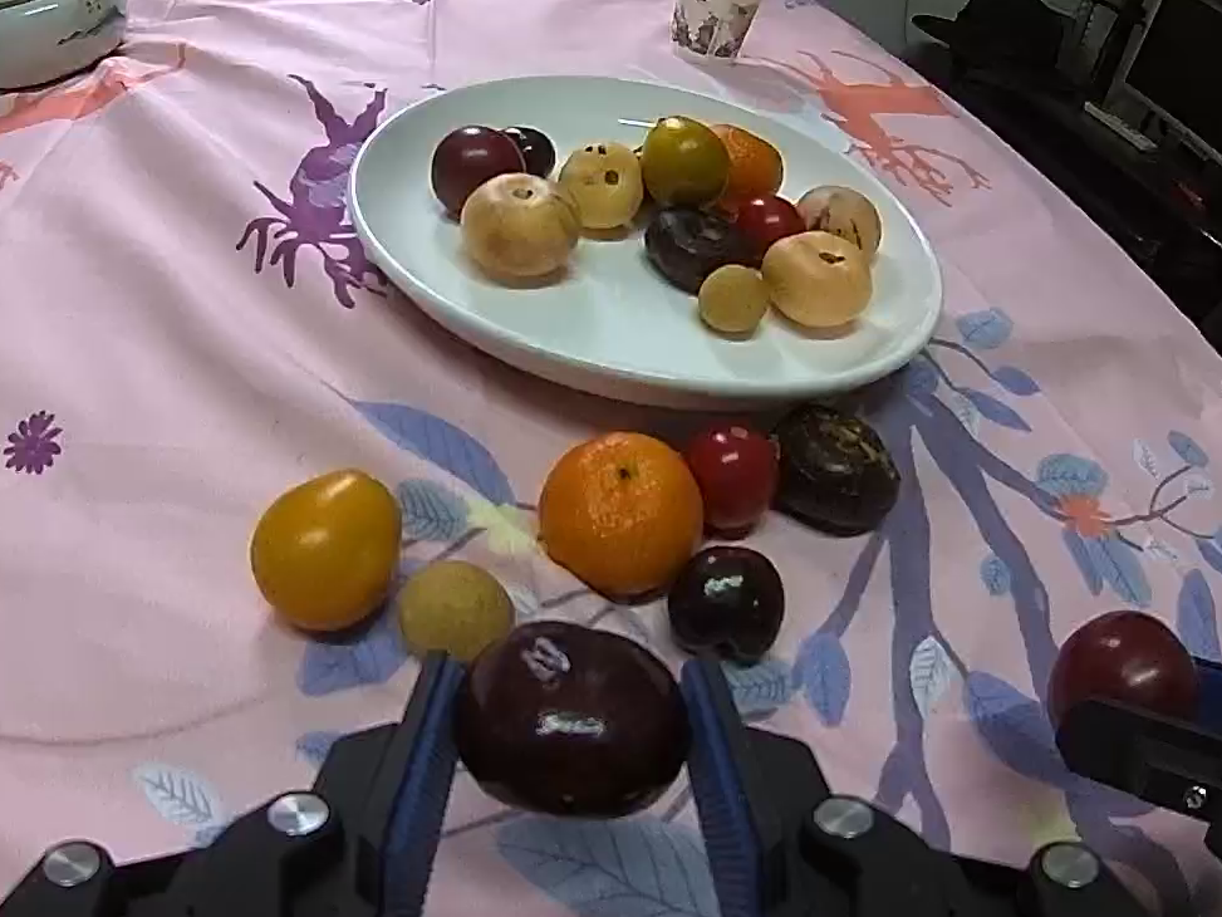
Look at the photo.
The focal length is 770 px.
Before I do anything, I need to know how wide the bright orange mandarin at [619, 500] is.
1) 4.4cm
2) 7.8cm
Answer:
1) 4.4cm
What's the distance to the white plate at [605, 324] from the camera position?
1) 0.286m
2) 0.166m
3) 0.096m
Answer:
1) 0.286m
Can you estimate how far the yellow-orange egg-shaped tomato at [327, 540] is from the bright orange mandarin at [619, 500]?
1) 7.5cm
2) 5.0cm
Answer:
1) 7.5cm
